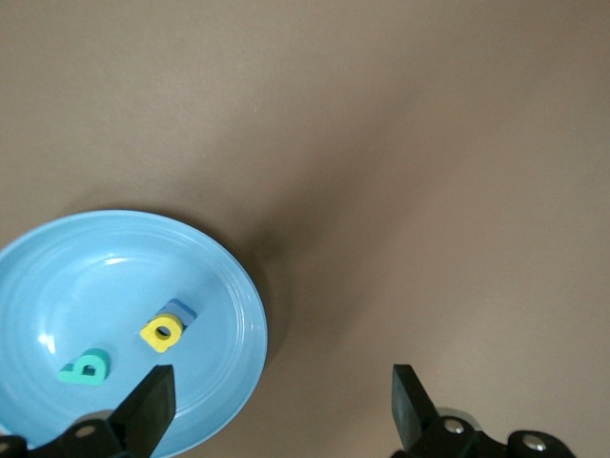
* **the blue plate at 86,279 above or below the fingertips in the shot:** above
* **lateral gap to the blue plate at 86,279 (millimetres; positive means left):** +149
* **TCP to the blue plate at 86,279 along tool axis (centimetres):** 10
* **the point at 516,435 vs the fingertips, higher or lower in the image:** lower
